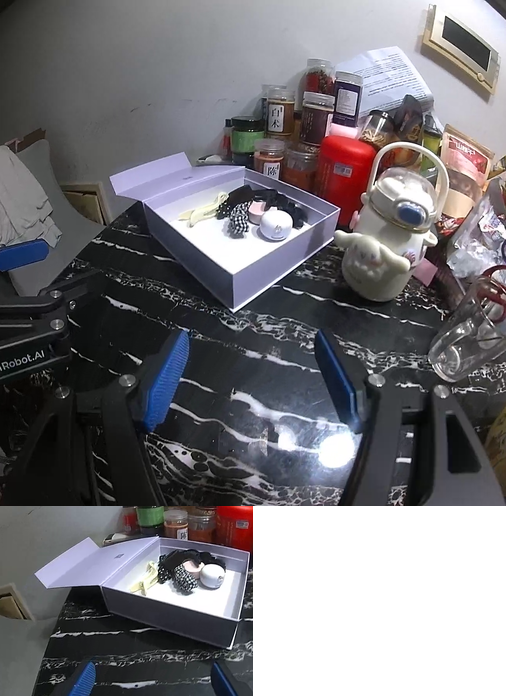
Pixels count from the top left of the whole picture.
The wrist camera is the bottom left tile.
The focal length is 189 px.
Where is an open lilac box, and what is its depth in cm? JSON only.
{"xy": [175, 613], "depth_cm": 26.6}
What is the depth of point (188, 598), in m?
0.348
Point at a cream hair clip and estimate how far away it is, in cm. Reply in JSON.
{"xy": [143, 581], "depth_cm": 36.7}
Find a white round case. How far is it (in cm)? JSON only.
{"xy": [211, 575], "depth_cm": 34.3}
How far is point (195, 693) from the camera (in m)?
0.220
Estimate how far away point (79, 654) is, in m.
0.280
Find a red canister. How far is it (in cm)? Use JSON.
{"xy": [236, 524], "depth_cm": 35.7}
